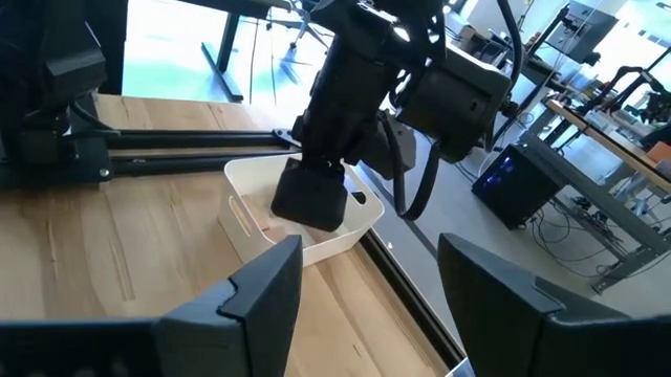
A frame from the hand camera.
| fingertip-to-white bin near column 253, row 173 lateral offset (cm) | 13.4 to the left |
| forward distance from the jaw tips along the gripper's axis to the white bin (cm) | 35.8 |
